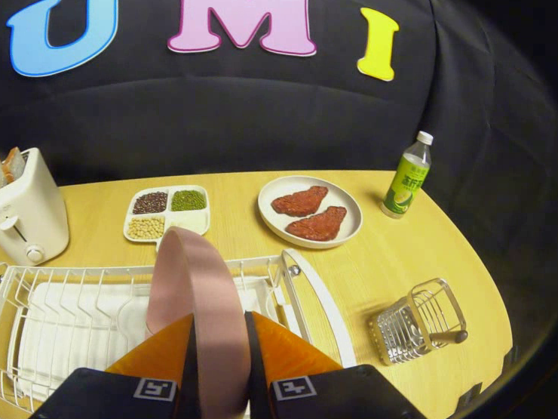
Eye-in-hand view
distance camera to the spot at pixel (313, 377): 3 in.
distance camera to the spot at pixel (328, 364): 3 in.
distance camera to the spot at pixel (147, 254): 13 in.
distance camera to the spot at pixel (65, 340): 7 in.
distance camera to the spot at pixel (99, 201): 16 in.
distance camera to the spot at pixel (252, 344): 4 in.
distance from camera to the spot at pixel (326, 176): 24 in.
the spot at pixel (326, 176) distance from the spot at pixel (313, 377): 23 in.
